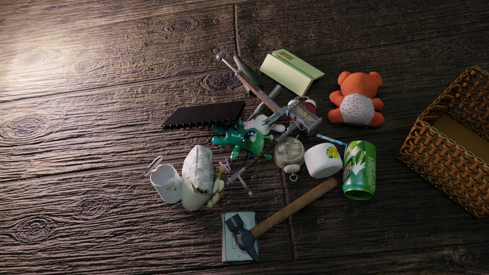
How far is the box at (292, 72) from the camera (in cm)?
115.9
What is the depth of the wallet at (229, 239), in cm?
92.1
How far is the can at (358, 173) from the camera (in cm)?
94.3
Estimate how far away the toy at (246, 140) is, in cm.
105.2
